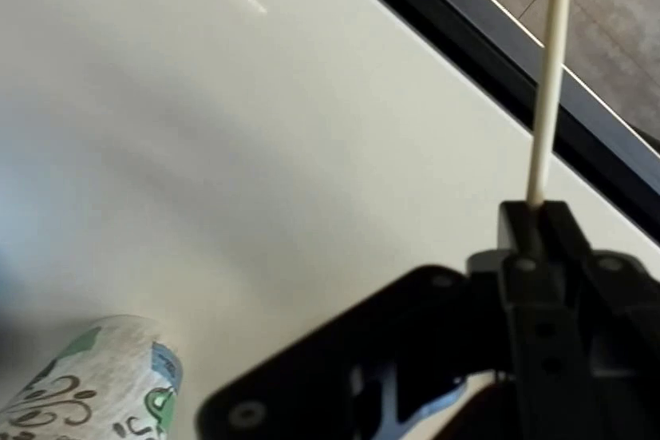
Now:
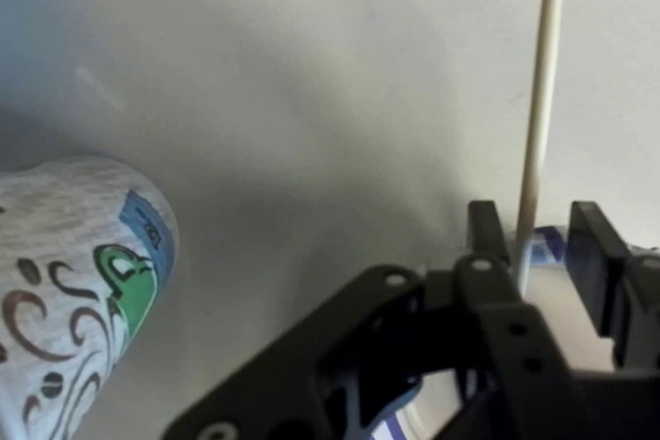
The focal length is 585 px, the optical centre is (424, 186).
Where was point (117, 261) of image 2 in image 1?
[156, 399]
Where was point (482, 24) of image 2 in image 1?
[365, 215]
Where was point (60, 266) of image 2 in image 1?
[131, 419]
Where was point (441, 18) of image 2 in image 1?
[339, 215]
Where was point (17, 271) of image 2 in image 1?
[114, 433]
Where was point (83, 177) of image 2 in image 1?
[125, 344]
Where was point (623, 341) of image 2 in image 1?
on the gripper
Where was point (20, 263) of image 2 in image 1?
[114, 426]
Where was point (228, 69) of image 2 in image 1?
[206, 257]
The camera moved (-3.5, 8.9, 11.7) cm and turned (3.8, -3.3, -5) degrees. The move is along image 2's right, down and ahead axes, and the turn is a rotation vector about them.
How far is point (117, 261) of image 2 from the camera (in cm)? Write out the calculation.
Same point in image 1: (156, 399)
Lens distortion: small
Corrected for the turn = (156, 399) rotated by (-3.8, 3.3, 5) degrees = (171, 415)
Parallax in y = 415 - 261 = 154 px
Pixels from centre = 415 - 186 = 229 px
Depth = (focal length * move down - pixels from centre * move ahead) / parallax = (585 * 8.9 - 229 * 11.7) / 154 = (5206.5 - 2679.3) / 154 = 2527.2 / 154 = 16.4 cm
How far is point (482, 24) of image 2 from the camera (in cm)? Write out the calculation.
Same point in image 1: (365, 215)
Lens distortion: small
Corrected for the turn = (365, 215) rotated by (-3.8, 3.3, 5) degrees = (395, 250)
Parallax in y = 250 - 24 = 226 px
Pixels from centre = 250 - 186 = 64 px
Depth = (focal length * move down - pixels from centre * move ahead) / parallax = (585 * 8.9 - 64 * 11.7) / 226 = (5206.5 - 748.8) / 226 = 4457.7 / 226 = 19.7 cm
